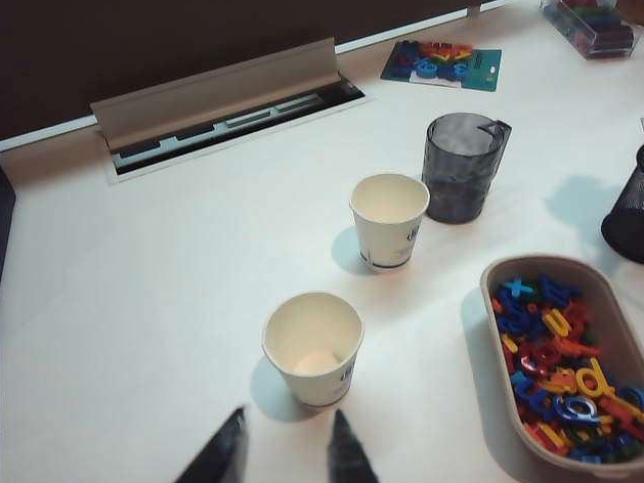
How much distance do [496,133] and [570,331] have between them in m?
0.213

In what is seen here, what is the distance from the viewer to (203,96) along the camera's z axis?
0.695 metres

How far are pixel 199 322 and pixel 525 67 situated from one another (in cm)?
64.2

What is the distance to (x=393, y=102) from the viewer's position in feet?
2.289

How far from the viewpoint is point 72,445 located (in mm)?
384

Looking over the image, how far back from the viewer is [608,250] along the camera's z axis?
0.483 m

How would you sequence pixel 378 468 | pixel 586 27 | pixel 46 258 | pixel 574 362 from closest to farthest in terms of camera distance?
pixel 378 468 → pixel 574 362 → pixel 46 258 → pixel 586 27

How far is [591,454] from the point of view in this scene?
330 mm

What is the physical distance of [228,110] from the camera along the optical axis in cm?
71.3

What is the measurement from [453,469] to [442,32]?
74.9 centimetres

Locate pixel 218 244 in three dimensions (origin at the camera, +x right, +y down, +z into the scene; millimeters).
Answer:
(-116, 3, 525)

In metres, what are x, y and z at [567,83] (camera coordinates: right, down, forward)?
(0.374, -0.241, 0.703)

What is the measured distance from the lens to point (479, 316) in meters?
0.439

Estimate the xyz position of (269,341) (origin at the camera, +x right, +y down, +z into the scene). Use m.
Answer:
(-0.039, 0.075, 0.349)

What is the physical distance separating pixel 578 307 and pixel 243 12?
1.914 ft

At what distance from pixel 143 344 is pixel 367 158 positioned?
1.152 feet

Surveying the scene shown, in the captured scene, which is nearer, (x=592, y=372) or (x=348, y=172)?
(x=592, y=372)

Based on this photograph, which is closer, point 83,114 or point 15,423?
point 15,423

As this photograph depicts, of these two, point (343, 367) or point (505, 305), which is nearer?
point (343, 367)

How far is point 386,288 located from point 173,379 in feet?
0.713

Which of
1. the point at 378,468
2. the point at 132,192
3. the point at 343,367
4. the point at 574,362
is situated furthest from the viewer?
the point at 132,192

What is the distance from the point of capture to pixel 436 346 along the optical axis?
1.383ft

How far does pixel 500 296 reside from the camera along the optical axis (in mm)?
419
